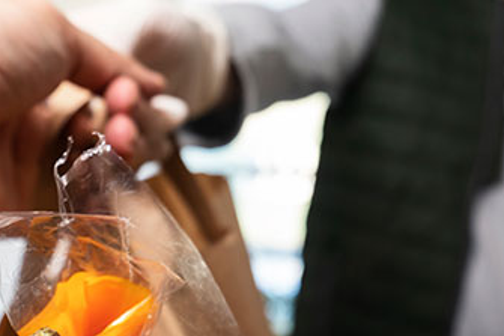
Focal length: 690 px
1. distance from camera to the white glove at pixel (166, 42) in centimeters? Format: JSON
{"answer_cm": 60.0}
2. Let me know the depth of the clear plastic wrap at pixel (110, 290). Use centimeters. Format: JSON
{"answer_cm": 36.4}
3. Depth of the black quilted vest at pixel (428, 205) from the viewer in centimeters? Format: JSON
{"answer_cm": 85.6}
